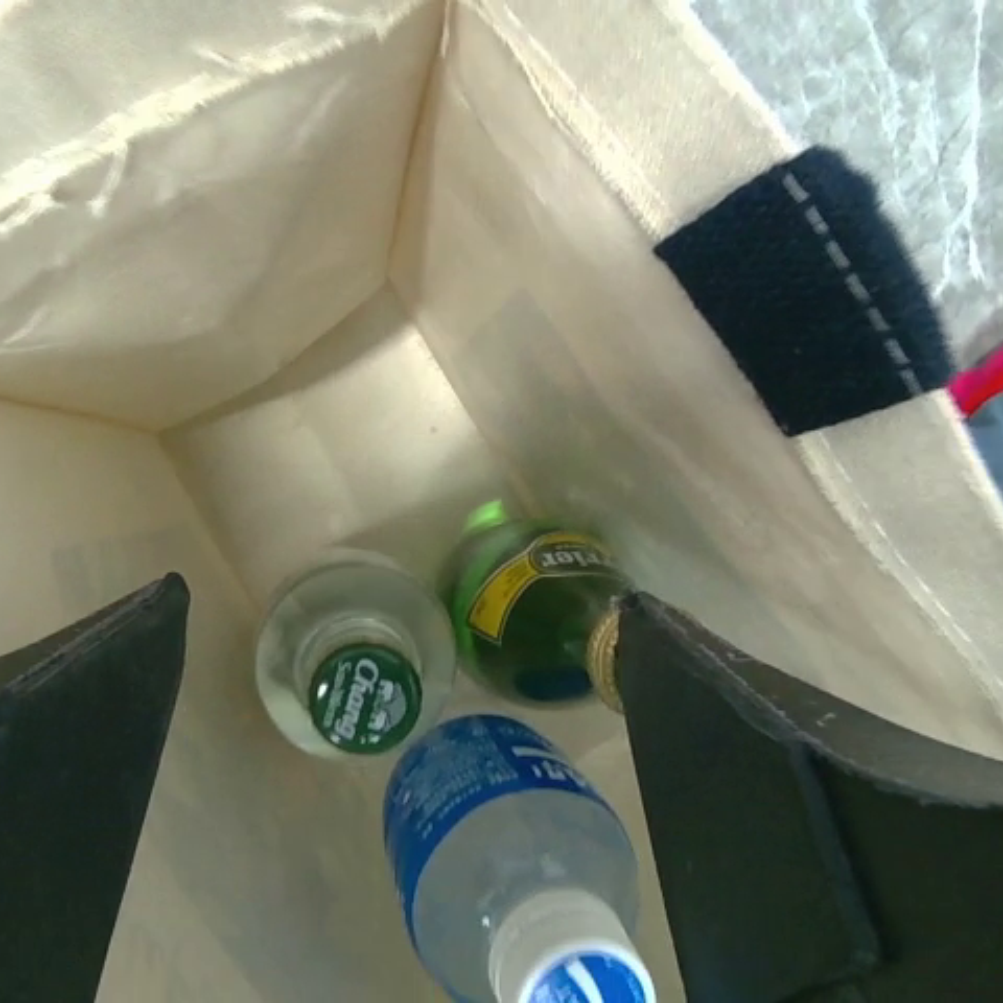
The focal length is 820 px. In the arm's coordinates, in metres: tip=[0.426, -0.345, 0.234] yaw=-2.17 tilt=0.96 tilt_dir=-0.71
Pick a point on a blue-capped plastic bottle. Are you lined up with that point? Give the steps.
Blue-capped plastic bottle: pixel (515, 868)
Where the gripper would land if it went straight down: (366, 590)
Error right in the picture ≈ 0.031 m
Error up in the picture ≈ -0.062 m
Picture right, in the arm's axes = (cos(yaw), sin(yaw)) = (cos(-2.17), sin(-2.17)) = (-0.564, -0.826)
Picture up, in the arm's axes = (-sin(yaw), cos(yaw)) = (0.826, -0.564)
Move = error right × picture right + error up × picture up = 0.031 × (-0.564, -0.826) + (-0.062) × (0.826, -0.564) = (-0.069, 0.009) m
New position = tip + move = (0.426, -0.345) + (-0.069, 0.009) = (0.357, -0.336) m
Distance to move = √((-0.069)² + 0.009²) = 0.070 m
Lined up (within 0.02 m)? 0.070 ≥ 0.02, so no
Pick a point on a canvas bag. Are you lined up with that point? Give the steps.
Canvas bag: pixel (210, 291)
Where the gripper would land if it went straight down: (366, 590)
Error right in the picture ≈ -0.041 m
Error up in the picture ≈ 0.070 m
Picture right, in the arm's axes = (cos(yaw), sin(yaw)) = (cos(-2.17), sin(-2.17)) = (-0.564, -0.826)
Picture up, in the arm's axes = (-sin(yaw), cos(yaw)) = (0.826, -0.564)
Move = error right × picture right + error up × picture up = -0.041 × (-0.564, -0.826) + 0.070 × (0.826, -0.564) = (0.081, -0.006) m
New position = tip + move = (0.426, -0.345) + (0.081, -0.006) = (0.507, -0.351) m
Distance to move = √(0.081² + (-0.006)²) = 0.081 m
Lined up (within 0.02 m)? 0.081 ≥ 0.02, so no
